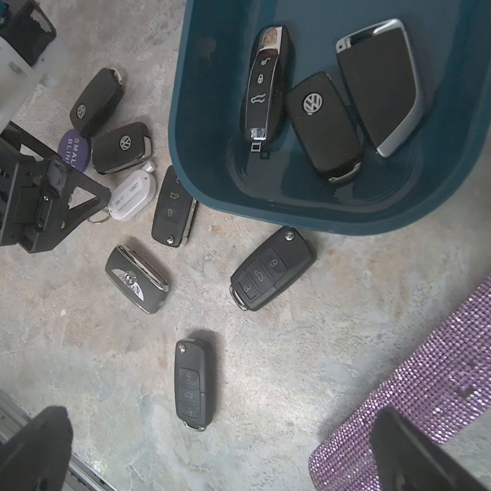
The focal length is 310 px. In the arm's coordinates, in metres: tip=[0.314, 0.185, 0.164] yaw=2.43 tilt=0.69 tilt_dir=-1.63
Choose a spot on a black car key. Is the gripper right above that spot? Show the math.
Black car key: pixel (282, 257)
Going straight down, the gripper lands at: (314, 325)
Offset right in the image ~ -0.017 m
Offset up in the image ~ 0.046 m
Image right, in the arm's axes = (cos(yaw), sin(yaw)) = (cos(2.43), sin(2.43)) = (-0.757, 0.653)
Image up, in the arm's axes = (-sin(yaw), cos(yaw)) = (-0.653, -0.757)
Move = offset right * image right + offset up * image up = -0.017 * (-0.757, 0.653) + 0.046 * (-0.653, -0.757) = (-0.017, -0.046) m
New position = tip + move = (0.314, 0.185) + (-0.017, -0.046) = (0.297, 0.139) m
Length of the move = sqrt((-0.017)**2 + (-0.046)**2) = 0.049 m
Lined up (within 0.02 m)? 0.049 >= 0.02, so no
